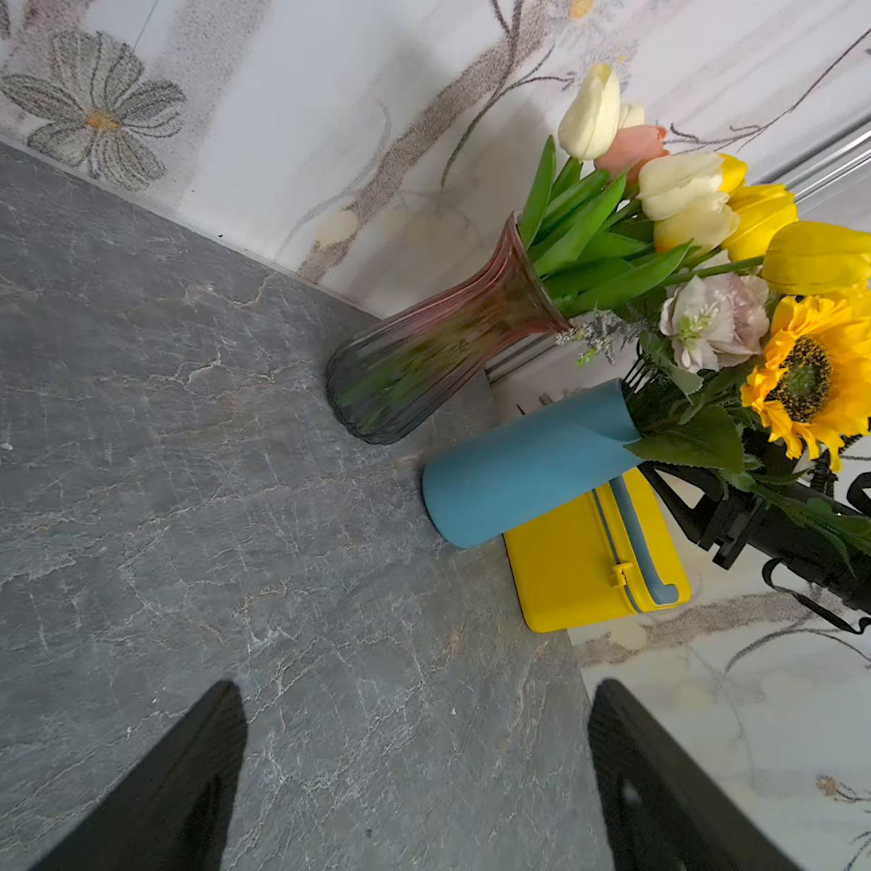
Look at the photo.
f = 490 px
Which way, right or left in the camera's view, would the blue vase move if kicked on the side turned away from the sunflower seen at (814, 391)?
right
The yellow bin seen at (596, 564) sits toward which compass direction, east or west, if this photo was taken with the camera level and looking south?
west
To reach the sunflower starting at the blue vase, which would be the wrong way to move in the image, left or right?
left
For an observer way out past the blue vase and the sunflower, facing the camera, which would be the foreground object, the blue vase or the sunflower?
the blue vase
Would a stick that only spans the distance from the camera to the sunflower be long enough to touch the blue vase from the camera?
no
